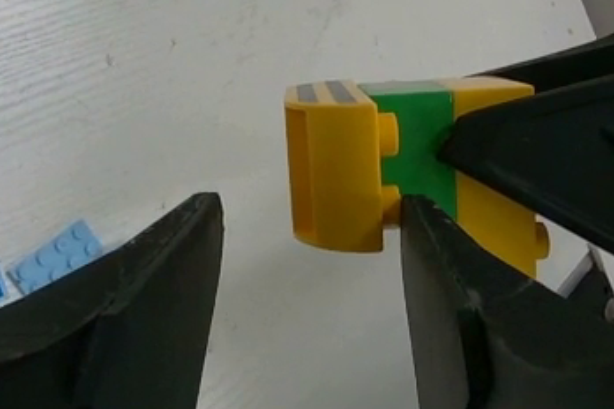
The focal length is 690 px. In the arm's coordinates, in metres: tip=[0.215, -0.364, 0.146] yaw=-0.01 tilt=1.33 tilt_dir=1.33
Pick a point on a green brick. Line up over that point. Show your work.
Green brick: pixel (422, 104)
Spot straight below the gripper: (319, 208)
Offset right in the picture ~ 0.016 m
Offset up in the picture ~ 0.023 m
Picture right, in the arm's axes = (cos(yaw), sin(yaw)) = (cos(-0.01), sin(-0.01)) = (1.000, -0.010)
Picture up, in the arm's axes = (-sin(yaw), cos(yaw)) = (0.010, 1.000)
Move = offset right * picture right + offset up * picture up = 0.016 * (1.000, -0.010) + 0.023 * (0.010, 1.000) = (0.016, 0.023) m
Goal = tip + move = (0.215, -0.364) + (0.016, 0.023) = (0.231, -0.341) m
Distance to move = sqrt(0.016**2 + 0.023**2) = 0.028 m
Lined up before the move (within 0.02 m)? 0.028 >= 0.02, so no
